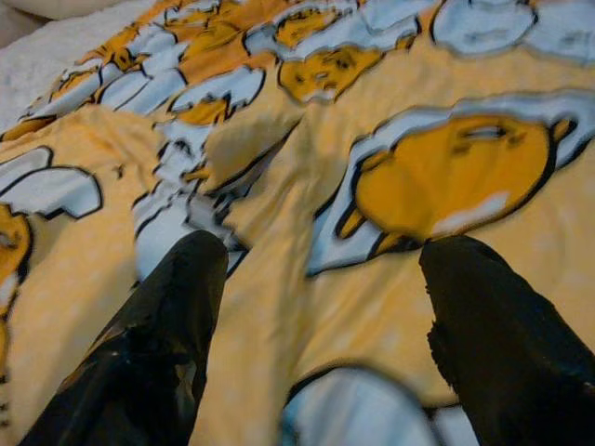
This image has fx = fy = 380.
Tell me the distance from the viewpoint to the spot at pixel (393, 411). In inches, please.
7.3 in or so.
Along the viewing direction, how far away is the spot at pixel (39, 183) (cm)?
39.7 cm, roughly.
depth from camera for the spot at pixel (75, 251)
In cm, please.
About 34.9 cm.
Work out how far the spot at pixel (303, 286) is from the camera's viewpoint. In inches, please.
The spot at pixel (303, 286) sits about 9.7 in away.
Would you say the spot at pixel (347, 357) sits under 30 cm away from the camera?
Yep
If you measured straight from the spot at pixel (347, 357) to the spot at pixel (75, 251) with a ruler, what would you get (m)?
Approximately 0.275 m.
